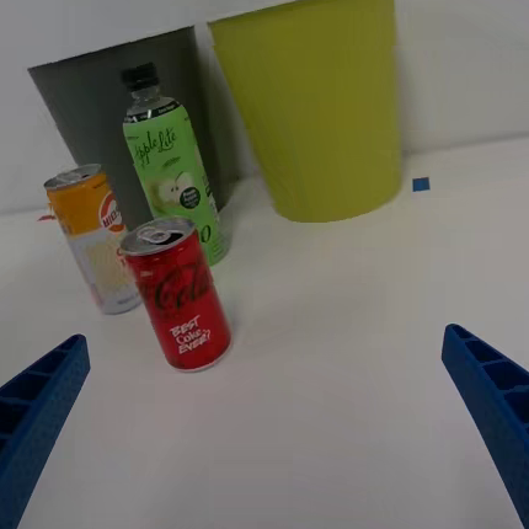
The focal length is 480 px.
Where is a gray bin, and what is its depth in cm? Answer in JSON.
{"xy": [110, 100], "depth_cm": 49.6}
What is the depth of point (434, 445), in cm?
25.5
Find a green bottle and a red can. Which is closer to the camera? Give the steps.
Green bottle: at (170, 172), depth ~ 44.9 cm
Red can: at (177, 295), depth ~ 32.4 cm
Compare the depths: 32.4 < 44.9
Answer: red can
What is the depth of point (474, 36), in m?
0.573
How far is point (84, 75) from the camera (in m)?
0.485
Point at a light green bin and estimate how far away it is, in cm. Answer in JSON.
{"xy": [318, 100], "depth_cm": 46.4}
